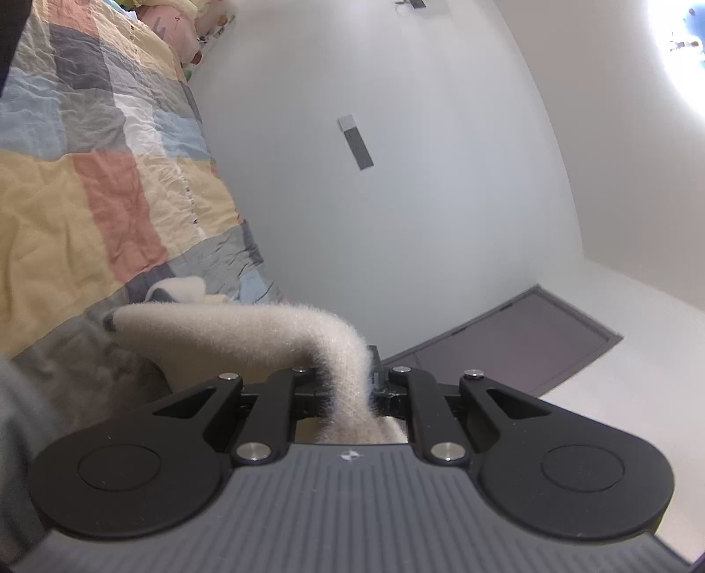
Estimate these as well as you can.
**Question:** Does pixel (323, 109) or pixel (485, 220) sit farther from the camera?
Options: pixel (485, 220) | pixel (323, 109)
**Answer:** pixel (485, 220)

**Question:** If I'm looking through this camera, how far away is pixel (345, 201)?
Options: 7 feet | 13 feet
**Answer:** 7 feet

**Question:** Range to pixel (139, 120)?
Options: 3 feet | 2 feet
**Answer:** 2 feet

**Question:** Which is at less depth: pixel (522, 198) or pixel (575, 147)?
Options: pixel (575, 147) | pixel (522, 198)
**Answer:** pixel (575, 147)

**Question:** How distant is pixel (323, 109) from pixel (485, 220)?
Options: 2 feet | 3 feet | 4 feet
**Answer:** 4 feet

